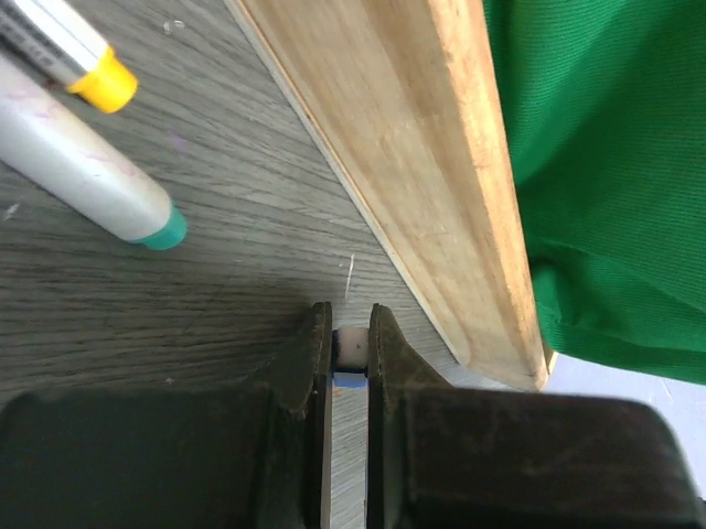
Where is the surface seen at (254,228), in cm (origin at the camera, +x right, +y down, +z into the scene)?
(-2.7, -1.0, 11.9)

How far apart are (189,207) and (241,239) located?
0.02 metres

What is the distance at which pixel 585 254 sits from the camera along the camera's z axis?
200mm

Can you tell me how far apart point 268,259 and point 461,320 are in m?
0.11

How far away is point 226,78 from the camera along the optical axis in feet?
0.33

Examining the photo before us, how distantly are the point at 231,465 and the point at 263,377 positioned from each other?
0.05 meters

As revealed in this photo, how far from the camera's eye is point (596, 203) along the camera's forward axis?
183mm

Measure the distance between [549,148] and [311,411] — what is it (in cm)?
17.6

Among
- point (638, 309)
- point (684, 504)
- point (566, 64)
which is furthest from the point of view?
point (638, 309)

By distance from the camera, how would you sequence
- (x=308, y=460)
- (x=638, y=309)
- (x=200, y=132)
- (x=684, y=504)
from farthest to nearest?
(x=638, y=309), (x=200, y=132), (x=308, y=460), (x=684, y=504)

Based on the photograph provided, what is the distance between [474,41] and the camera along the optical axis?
0.08 metres

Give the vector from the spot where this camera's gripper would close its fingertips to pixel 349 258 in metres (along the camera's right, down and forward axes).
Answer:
(0.001, -0.020, 0.009)

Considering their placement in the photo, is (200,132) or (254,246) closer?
(200,132)

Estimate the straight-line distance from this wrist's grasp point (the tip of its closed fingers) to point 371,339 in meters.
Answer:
0.04

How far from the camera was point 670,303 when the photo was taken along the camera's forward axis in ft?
0.59

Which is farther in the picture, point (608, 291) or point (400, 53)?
point (608, 291)

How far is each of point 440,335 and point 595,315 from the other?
3.15 inches

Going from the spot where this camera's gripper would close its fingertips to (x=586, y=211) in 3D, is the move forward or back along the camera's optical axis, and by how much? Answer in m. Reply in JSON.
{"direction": "forward", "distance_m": 0.037}

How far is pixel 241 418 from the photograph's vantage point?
0.132 ft

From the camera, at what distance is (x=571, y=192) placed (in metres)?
0.19

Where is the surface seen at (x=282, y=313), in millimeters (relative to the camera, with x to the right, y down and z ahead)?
(-22, 15, 137)

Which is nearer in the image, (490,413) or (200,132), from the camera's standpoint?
(490,413)

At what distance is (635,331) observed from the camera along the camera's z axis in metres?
0.20

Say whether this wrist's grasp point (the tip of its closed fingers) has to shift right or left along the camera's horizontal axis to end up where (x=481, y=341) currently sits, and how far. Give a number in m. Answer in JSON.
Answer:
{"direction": "right", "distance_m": 0.067}

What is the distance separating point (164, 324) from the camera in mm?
104

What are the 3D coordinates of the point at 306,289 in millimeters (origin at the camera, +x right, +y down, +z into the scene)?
(-16, 8, 143)

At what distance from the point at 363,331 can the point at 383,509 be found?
0.06 m
